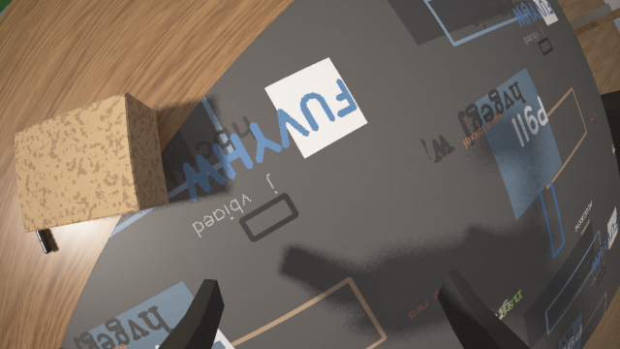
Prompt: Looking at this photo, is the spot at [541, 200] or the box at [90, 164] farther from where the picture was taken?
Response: spot at [541, 200]

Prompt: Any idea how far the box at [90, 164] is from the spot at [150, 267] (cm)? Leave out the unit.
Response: 7.4

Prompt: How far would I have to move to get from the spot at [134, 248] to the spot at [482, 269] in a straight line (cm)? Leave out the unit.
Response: 24.6

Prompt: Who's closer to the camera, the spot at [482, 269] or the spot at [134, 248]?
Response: spot at [134, 248]

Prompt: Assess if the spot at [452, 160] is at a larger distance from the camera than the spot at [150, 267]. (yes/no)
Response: yes

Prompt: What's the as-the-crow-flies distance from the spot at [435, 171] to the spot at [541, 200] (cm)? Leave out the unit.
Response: 13.3

